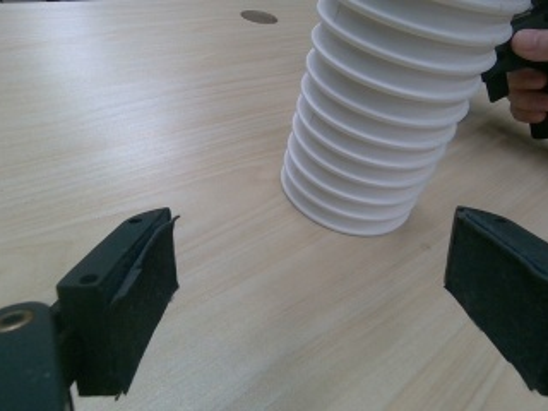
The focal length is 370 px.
Can you see whether the wooden table @ (40, 129) or the black handle @ (547, 112) is farther from the camera? the black handle
Say the depth of the point at (43, 230). A rough figure will do. 187 mm
From this vantage point, how far off is the point at (343, 307)? A rough figure will do. 184 mm
In terms of depth, which comes first from the camera: the point at (420, 187) or the point at (420, 117)? the point at (420, 117)
From this vantage point, how far off is the point at (237, 213)? A rough figure will do. 219 mm
Looking at this photo, what's the depth of the point at (374, 213)? A rough figure will do. 210 mm
Can you tell how far the point at (230, 331) is from the camera? A rough figure will do. 166 mm
